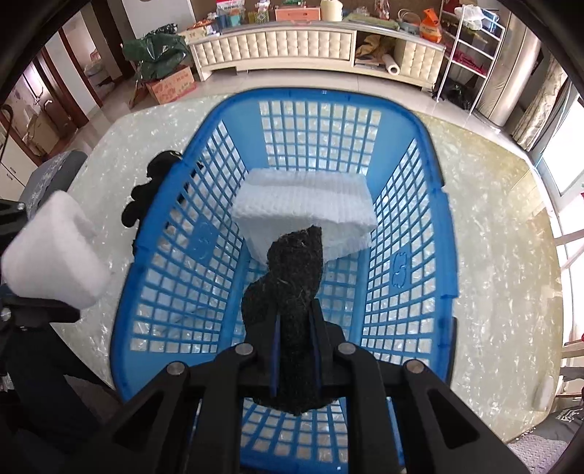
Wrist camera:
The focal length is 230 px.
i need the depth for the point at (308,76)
114.2 cm

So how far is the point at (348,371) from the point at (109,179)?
49.5 cm

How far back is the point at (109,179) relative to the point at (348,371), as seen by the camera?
25.0 cm

